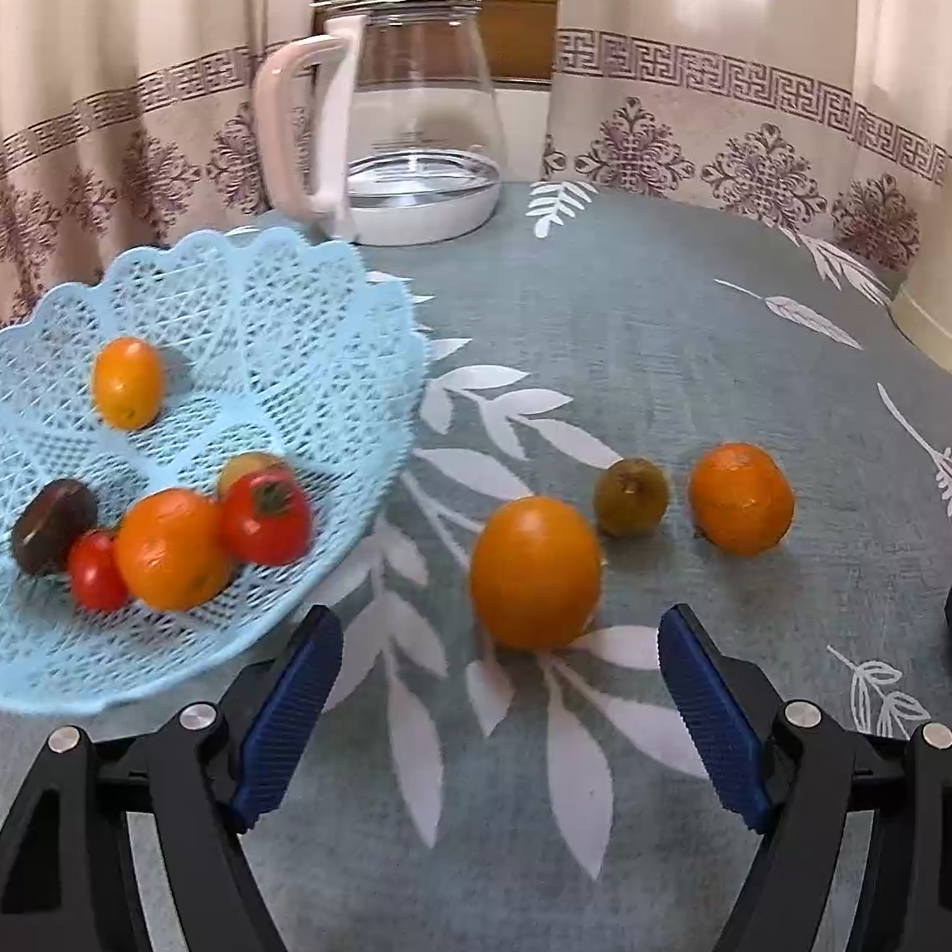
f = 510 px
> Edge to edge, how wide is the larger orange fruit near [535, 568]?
~35 mm
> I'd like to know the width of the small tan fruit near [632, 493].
~25 mm
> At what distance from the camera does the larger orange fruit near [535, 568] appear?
~128 mm
